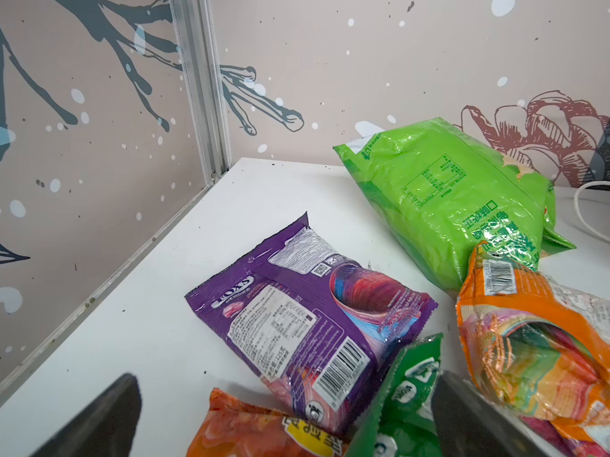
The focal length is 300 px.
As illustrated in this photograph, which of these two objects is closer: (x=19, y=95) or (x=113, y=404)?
(x=113, y=404)

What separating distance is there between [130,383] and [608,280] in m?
0.387

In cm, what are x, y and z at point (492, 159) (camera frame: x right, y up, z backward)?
(17.4, 6.1, -29.0)

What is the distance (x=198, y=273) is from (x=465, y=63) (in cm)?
41.2

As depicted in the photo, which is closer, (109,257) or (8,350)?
(8,350)

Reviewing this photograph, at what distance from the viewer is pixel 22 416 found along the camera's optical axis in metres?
0.192

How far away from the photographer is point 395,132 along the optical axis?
31.6cm

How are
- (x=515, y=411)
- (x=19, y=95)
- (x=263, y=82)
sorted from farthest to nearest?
(x=263, y=82) → (x=19, y=95) → (x=515, y=411)

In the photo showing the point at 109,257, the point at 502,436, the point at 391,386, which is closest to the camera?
the point at 502,436

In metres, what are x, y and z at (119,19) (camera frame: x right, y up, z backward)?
(-0.214, 0.224, -0.319)

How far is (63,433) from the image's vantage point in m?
0.067

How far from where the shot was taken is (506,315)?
0.201 m

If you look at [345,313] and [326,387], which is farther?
[345,313]

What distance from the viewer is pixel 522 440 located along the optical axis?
7.2 centimetres

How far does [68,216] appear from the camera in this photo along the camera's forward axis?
0.297 meters

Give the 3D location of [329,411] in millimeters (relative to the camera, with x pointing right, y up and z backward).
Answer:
(13, -94, -171)

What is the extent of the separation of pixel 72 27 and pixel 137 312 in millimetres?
268

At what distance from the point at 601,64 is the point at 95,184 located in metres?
0.604

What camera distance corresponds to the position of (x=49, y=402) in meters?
0.200

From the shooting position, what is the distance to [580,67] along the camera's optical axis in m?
0.376

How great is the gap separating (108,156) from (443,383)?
381 mm

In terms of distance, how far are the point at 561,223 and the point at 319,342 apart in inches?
13.31

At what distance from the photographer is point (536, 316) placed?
0.645 ft
